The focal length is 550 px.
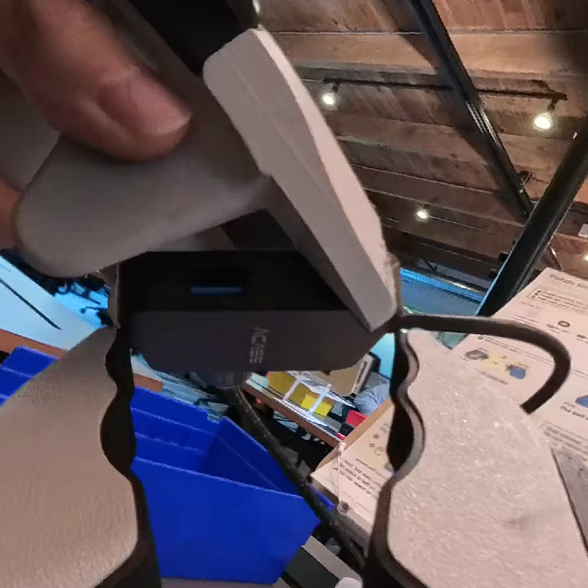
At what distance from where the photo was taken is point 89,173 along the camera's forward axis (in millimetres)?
104

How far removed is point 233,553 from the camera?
1.534 feet

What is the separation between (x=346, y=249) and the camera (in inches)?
3.94

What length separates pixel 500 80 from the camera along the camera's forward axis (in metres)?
4.571

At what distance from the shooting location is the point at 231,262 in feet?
0.376
